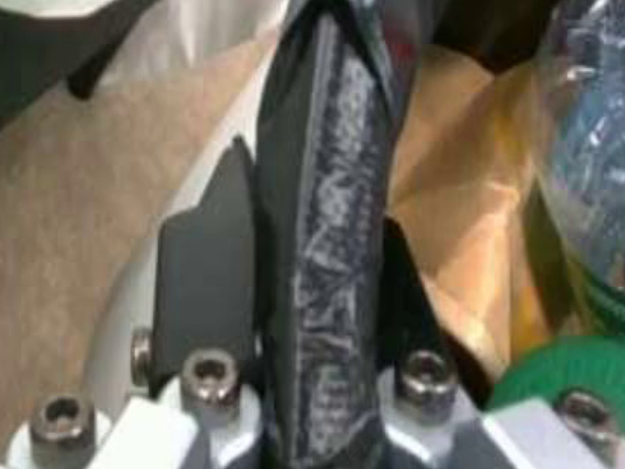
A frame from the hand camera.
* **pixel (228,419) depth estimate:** 92 millimeters
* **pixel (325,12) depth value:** 95 millimeters
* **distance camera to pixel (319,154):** 92 millimeters
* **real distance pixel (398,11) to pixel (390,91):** 8 millimeters
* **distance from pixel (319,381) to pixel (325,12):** 35 millimeters
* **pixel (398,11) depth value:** 95 millimeters
